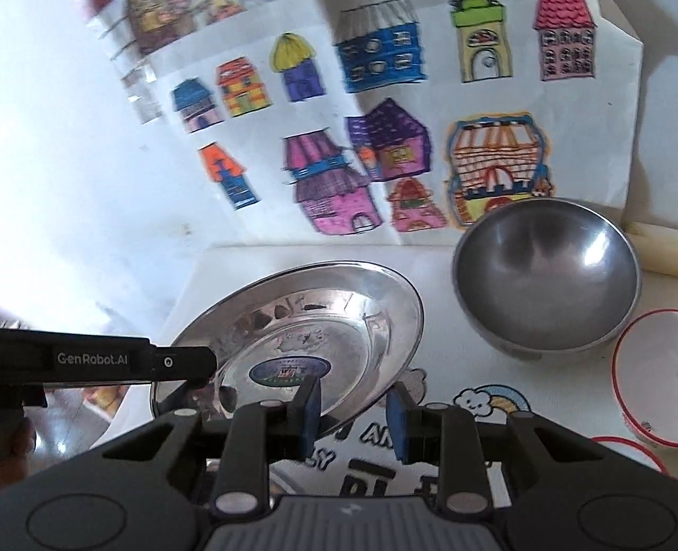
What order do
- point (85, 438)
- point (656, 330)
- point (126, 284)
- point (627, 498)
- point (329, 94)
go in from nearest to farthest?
1. point (627, 498)
2. point (656, 330)
3. point (329, 94)
4. point (126, 284)
5. point (85, 438)

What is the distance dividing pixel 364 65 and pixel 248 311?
175mm

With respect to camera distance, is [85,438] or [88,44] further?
[85,438]

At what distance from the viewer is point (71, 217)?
55.2 cm

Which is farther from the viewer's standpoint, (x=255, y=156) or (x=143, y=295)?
(x=143, y=295)

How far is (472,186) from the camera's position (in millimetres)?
283

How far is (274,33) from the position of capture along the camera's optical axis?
0.765 feet

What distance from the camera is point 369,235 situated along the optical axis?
36.4 centimetres

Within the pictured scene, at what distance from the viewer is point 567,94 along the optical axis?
0.199 meters

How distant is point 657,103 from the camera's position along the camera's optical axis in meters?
0.172

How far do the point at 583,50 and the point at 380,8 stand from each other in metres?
0.127

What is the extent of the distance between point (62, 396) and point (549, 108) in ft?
6.709

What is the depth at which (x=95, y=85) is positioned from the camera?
0.312m

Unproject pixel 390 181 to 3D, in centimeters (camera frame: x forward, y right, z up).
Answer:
(30.7, 4.0, 7.5)

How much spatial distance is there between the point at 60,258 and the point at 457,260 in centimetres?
85.9

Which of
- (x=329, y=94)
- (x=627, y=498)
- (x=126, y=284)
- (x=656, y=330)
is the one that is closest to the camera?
(x=627, y=498)

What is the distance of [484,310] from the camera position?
233mm

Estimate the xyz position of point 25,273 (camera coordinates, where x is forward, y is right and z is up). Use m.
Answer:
(0.977, -1.019, 0.022)

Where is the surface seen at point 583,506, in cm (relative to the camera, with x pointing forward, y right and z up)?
(4.6, 3.9, -3.7)

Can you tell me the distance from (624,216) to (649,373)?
0.404 ft

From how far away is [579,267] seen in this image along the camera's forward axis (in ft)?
0.761

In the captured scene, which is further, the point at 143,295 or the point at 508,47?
the point at 143,295

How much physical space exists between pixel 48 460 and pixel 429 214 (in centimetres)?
188.8
